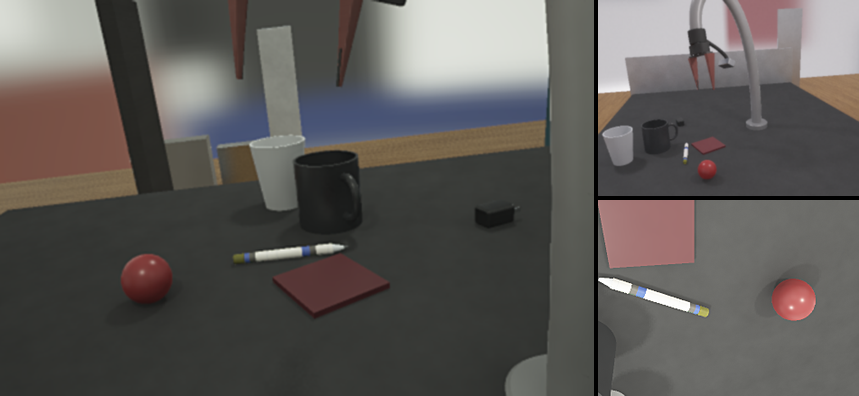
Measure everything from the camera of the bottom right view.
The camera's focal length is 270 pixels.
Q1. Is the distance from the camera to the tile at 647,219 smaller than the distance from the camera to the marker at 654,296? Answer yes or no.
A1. yes

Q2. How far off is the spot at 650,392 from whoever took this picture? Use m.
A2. It's 0.410 m away.

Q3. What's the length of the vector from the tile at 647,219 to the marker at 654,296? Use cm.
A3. The distance is about 9.0 cm.

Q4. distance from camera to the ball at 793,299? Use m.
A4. Depth: 0.319 m.

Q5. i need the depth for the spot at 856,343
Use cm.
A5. Close to 47.7 cm.

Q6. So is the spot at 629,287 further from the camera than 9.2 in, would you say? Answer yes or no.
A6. yes

